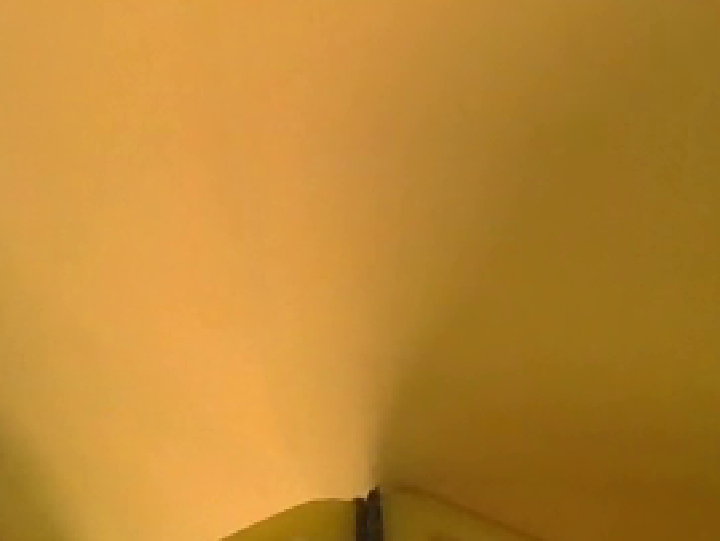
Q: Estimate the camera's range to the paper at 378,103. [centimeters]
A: 8.0 cm
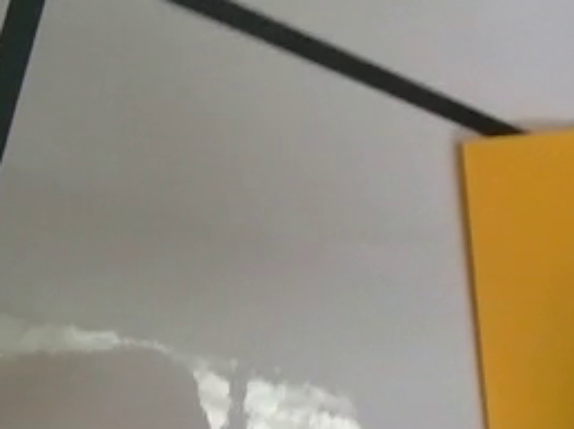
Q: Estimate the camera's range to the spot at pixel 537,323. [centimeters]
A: 15.5 cm
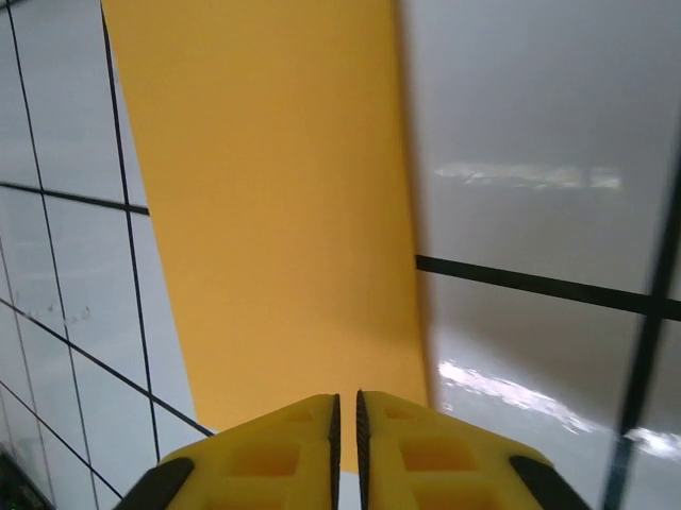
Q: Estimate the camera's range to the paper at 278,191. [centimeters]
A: 13.2 cm
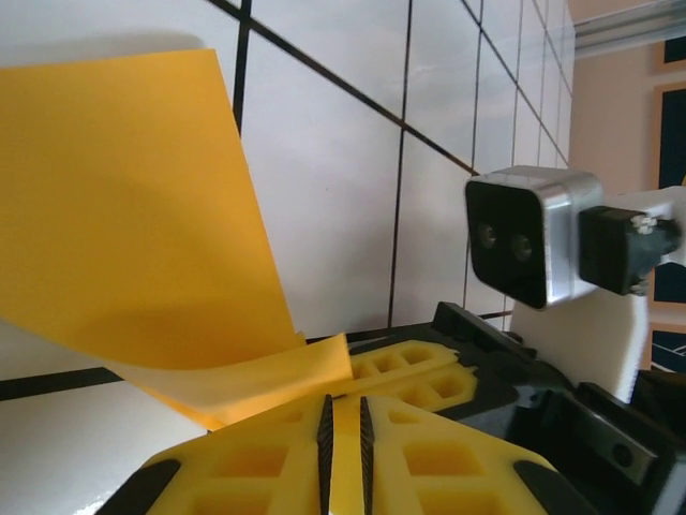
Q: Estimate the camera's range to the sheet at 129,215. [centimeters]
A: 9.9 cm
